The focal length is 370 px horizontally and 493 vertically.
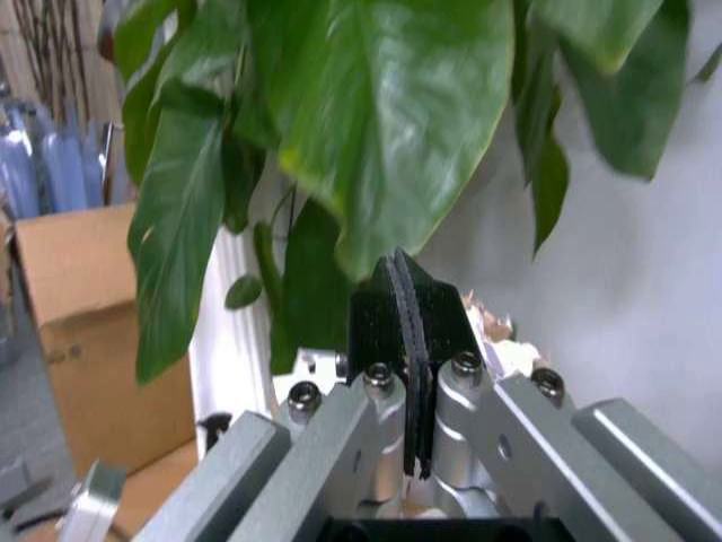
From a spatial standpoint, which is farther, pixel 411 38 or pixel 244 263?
pixel 244 263

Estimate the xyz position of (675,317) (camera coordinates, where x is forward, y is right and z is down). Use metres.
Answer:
(0.644, 0.564, 0.058)

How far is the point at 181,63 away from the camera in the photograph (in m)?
0.436

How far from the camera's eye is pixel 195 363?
88.1 cm

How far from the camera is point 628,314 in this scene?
69.4cm

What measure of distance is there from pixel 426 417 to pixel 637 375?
0.807m

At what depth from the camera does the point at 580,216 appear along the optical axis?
70.7 centimetres

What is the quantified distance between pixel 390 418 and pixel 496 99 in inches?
7.81

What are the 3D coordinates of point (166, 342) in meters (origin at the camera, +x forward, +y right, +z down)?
(0.392, -0.206, 0.055)

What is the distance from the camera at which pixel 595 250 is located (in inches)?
27.95

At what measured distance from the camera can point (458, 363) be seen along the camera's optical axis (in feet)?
0.317

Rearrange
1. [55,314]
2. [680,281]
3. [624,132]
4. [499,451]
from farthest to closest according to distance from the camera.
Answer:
1. [55,314]
2. [680,281]
3. [624,132]
4. [499,451]

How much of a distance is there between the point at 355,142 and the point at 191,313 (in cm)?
23.7

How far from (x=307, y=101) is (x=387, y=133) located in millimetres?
64

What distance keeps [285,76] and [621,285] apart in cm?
70.8

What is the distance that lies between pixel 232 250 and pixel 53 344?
0.443 m

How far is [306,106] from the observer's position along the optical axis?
10.10 inches

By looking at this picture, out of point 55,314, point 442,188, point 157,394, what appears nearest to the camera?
point 442,188

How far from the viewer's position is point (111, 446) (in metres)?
0.943

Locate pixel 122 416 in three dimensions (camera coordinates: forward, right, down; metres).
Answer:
(0.949, -0.616, 0.277)

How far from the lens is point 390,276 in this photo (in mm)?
129

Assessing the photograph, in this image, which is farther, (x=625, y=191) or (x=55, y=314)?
(x=55, y=314)

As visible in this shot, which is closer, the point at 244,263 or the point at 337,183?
the point at 337,183
